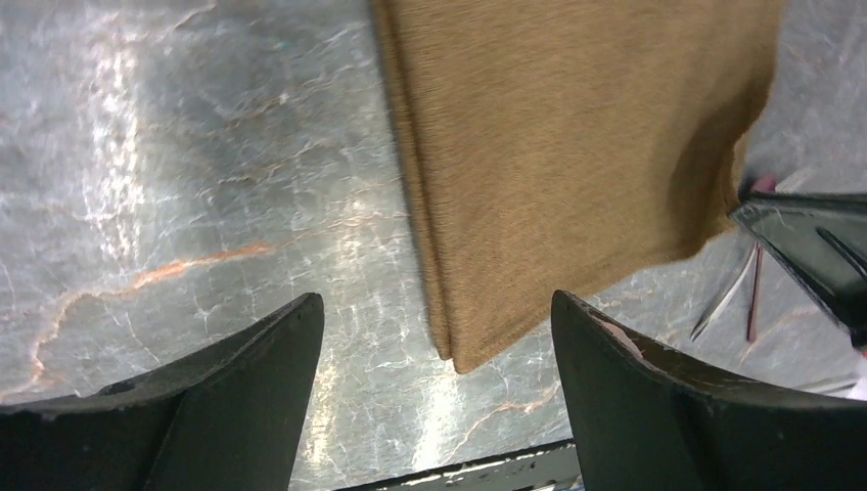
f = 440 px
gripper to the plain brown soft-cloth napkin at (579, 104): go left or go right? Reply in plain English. Right!
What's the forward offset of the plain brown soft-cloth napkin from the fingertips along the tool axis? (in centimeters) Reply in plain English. 12 centimetres ahead.
